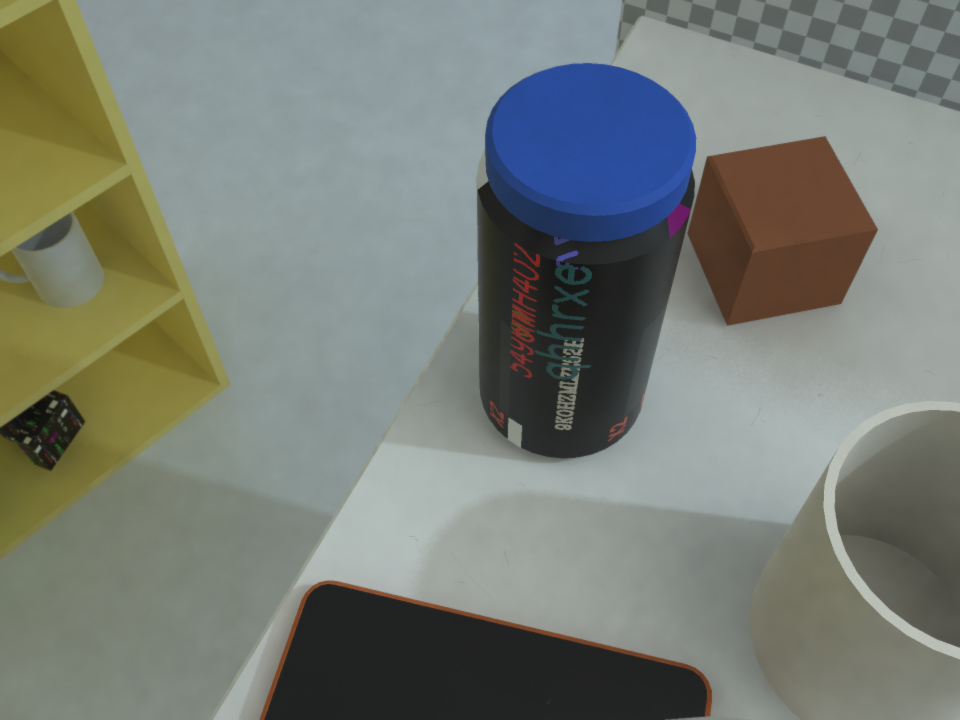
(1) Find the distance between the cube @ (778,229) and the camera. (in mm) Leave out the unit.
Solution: 393
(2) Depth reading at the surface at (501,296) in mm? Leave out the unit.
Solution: 323
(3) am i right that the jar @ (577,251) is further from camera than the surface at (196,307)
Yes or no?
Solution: no
